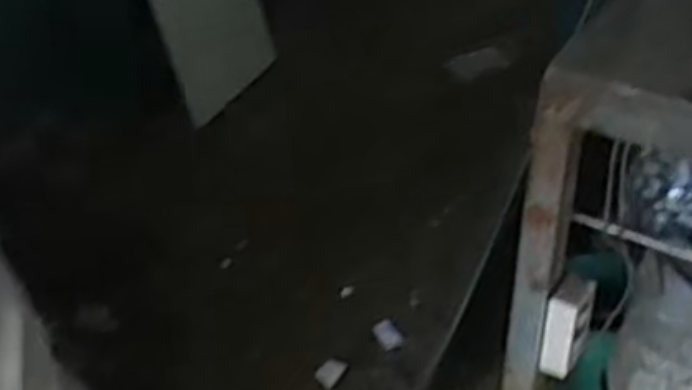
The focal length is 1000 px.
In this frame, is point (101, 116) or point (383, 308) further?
point (101, 116)

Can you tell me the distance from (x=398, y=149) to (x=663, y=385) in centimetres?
116.3

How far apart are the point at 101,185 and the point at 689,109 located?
5.945 feet

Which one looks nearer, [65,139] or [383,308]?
[383,308]

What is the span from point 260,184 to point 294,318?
43.7 centimetres

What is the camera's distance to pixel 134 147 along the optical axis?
2.666 metres

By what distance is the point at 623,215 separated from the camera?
1.676m

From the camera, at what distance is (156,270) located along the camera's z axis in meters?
2.283

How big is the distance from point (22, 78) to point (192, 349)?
0.799 meters

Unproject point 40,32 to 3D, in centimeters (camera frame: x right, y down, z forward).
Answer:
(-73.1, -38.7, 238.6)

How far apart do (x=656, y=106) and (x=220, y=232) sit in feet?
4.663

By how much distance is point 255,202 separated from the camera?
2418mm

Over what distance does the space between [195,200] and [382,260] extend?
0.509 meters

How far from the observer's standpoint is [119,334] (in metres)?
2.140

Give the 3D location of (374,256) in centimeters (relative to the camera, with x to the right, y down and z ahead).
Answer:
(6.2, 14.2, 227.9)

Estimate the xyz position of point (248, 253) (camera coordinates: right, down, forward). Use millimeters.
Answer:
(-227, 137, 2304)

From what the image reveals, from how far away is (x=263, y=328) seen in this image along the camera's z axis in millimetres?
2139

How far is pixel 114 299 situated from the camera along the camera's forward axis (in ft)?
7.258

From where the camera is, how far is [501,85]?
246.1 cm

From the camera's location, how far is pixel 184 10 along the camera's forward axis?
8.970 feet
